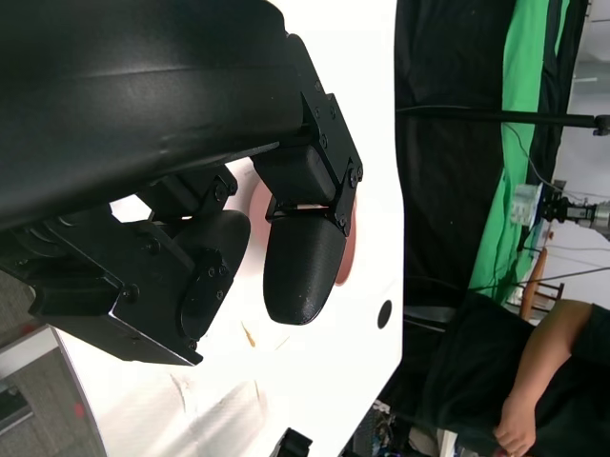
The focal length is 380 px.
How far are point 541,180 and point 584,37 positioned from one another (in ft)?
2.25

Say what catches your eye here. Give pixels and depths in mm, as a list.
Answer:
- person [515, 372]: 874 mm

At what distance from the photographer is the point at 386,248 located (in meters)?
0.69

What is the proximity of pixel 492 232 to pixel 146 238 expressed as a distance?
1.02 metres

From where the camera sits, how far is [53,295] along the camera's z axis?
87mm

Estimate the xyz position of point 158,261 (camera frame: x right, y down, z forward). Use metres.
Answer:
(-0.038, 0.008, 0.093)

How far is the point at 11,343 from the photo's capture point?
34.29 inches

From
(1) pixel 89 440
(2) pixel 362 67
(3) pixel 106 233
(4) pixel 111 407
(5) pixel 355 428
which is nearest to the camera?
(3) pixel 106 233

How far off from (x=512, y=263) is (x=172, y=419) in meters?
1.20

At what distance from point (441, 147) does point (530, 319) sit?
74.4 cm

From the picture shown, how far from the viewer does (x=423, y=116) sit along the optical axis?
0.91 m

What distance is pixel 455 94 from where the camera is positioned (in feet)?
2.76

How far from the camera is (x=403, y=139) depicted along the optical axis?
3.209 feet

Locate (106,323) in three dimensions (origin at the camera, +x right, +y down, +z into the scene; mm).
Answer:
(-46, 21, 85)

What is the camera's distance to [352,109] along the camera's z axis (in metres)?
0.50

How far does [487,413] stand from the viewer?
89.0cm

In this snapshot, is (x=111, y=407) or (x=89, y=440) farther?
(x=89, y=440)

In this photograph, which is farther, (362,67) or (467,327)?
(467,327)
